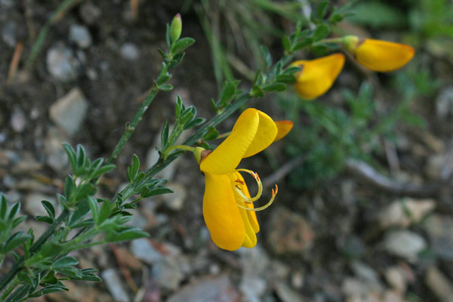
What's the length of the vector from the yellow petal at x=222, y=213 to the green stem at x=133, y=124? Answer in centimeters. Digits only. 2.6
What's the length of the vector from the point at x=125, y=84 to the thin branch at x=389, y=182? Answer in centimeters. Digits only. 12.3
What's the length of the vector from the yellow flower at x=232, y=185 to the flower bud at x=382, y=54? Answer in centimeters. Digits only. 6.4
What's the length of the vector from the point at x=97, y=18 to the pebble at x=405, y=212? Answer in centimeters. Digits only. 16.0
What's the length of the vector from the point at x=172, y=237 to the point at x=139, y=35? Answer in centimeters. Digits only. 8.4
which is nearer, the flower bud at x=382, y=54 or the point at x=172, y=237 flower bud at x=382, y=54
